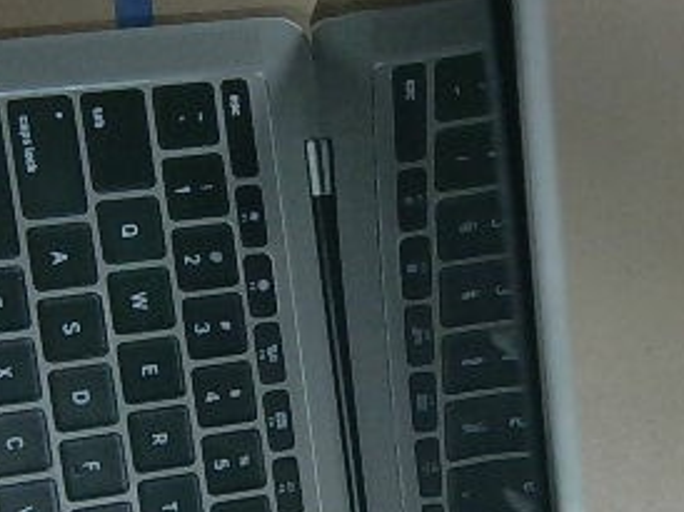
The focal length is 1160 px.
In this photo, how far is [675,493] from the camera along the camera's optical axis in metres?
0.351

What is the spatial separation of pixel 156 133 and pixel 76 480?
0.096m

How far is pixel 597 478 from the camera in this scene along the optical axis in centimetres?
34.6

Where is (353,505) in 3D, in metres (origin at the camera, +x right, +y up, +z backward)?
(0.003, -0.071, -0.327)

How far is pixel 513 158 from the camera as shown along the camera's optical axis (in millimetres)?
121

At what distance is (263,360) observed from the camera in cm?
32.2

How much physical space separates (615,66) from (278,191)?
0.109m

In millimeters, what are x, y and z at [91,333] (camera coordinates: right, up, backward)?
(-67, -21, -314)

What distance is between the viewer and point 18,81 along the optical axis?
312 mm

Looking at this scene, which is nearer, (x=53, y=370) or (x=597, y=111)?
(x=53, y=370)

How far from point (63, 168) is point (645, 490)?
0.640ft

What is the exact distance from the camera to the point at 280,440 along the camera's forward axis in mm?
323

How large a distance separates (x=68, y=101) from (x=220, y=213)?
0.049 meters

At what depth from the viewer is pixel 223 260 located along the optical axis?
1.052 feet

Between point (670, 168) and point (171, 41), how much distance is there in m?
0.152

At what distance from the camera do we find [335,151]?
319 mm

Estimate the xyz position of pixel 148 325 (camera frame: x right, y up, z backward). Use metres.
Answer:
(-0.052, -0.019, -0.317)

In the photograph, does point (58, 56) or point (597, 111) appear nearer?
point (58, 56)

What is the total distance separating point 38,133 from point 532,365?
0.712ft

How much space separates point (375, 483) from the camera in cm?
32.4
